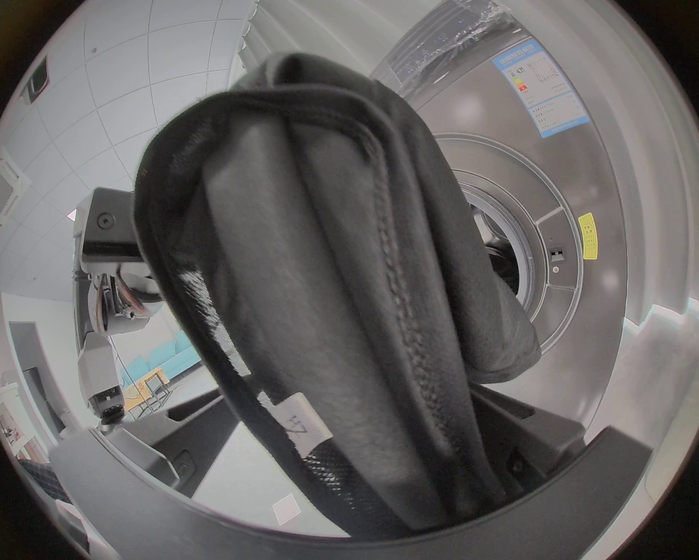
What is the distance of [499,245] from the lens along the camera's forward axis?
1.450 feet

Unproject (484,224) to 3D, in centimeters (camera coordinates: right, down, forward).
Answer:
(37.0, -15.2, 44.3)

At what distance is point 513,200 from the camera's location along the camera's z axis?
18.2 centimetres

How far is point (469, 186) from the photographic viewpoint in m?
0.216

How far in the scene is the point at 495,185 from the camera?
191mm

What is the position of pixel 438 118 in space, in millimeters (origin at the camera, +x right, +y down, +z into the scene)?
(119, -216, 191)

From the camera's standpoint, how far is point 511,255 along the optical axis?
42.5cm

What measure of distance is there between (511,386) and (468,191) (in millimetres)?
377

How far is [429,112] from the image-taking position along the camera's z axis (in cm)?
19.4

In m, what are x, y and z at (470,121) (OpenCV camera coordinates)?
(0.149, -0.195, 0.165)

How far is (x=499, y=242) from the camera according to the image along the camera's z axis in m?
0.438

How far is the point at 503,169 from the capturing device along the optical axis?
0.564 feet

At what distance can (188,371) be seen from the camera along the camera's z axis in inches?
90.98

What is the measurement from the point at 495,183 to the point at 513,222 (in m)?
0.055
